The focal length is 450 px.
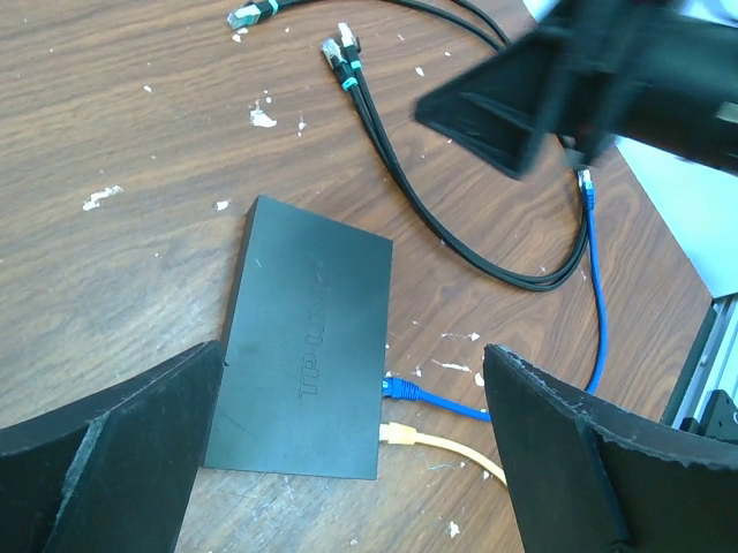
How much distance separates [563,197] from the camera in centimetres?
49.6

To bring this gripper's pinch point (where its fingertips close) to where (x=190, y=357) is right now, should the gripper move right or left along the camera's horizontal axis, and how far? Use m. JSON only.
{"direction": "left", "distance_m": 0.044}

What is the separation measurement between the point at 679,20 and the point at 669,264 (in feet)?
1.525

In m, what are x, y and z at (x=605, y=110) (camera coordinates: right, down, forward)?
(0.103, -0.076, 0.199)

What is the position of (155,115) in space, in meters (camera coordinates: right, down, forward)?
(-0.143, -0.106, 0.287)

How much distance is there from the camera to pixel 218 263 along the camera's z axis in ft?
0.917

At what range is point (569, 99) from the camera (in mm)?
200

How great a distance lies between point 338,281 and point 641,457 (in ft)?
0.777

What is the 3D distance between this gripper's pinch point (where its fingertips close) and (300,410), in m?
0.121

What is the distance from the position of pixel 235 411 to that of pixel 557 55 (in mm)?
230

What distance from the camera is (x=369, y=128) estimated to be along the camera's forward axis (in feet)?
1.223

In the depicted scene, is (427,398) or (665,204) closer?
(427,398)

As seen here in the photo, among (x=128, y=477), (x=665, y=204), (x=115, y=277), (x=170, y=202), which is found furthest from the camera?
(x=665, y=204)

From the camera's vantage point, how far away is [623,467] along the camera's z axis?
67mm

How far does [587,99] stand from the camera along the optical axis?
0.202m

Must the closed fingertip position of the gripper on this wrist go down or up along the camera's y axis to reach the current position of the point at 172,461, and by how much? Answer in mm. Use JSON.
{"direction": "down", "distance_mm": 21}

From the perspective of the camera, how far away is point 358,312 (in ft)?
0.952

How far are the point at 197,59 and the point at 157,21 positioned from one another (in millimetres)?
35

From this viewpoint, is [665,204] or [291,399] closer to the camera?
[291,399]

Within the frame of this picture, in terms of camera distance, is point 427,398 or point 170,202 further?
point 427,398

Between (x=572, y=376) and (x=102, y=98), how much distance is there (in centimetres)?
42.8

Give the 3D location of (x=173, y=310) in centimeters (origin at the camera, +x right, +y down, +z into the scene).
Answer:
(-11.7, 1.8, 25.8)

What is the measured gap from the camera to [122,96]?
0.280 m

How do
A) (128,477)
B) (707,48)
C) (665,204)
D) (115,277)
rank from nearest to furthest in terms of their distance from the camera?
(128,477) → (707,48) → (115,277) → (665,204)

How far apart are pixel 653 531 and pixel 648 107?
199 mm

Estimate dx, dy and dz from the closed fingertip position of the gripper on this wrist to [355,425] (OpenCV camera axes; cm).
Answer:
(-0.4, 6.2, 11.8)

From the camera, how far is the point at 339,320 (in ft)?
0.927
